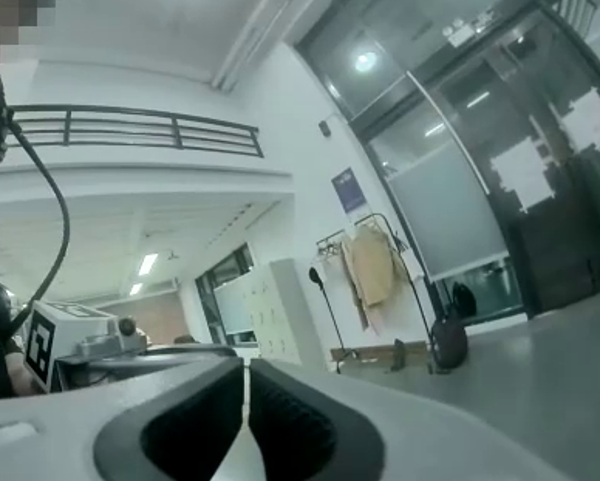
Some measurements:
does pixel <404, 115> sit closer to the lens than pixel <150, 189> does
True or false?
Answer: false
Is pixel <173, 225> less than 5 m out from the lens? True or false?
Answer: true
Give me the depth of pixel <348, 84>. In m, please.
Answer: 2.81 m
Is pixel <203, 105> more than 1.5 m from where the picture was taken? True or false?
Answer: true
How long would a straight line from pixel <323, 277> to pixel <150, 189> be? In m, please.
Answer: 2.13 m
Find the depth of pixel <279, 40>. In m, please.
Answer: 2.94 m
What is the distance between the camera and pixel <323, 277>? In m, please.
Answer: 2.84 m
